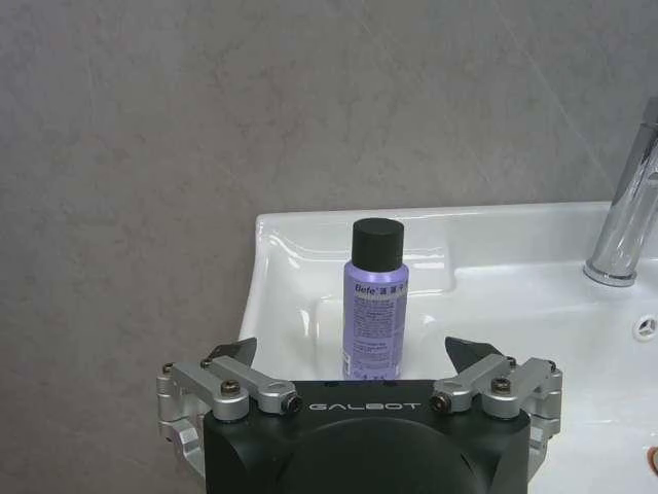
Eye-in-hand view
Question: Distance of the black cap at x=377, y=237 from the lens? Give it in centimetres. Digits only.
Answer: 25.6

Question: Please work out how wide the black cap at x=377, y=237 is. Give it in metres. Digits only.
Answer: 0.032

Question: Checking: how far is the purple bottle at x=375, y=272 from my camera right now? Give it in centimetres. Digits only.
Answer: 26.4

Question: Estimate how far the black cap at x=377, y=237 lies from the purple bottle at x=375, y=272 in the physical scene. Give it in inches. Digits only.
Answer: 0.9

